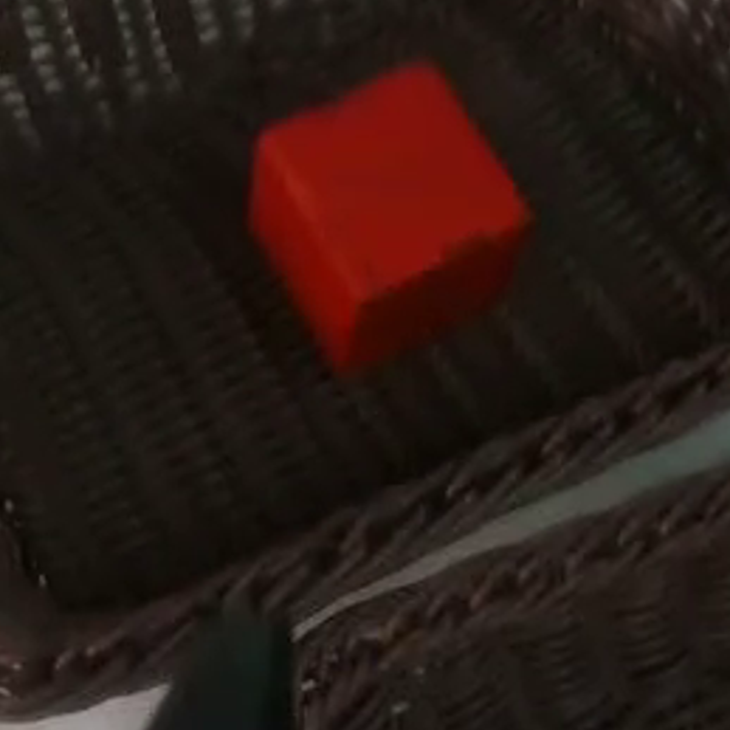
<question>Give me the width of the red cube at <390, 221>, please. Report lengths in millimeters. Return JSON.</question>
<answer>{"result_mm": 61}</answer>
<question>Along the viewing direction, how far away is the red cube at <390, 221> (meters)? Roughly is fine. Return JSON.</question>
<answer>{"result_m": 0.41}</answer>
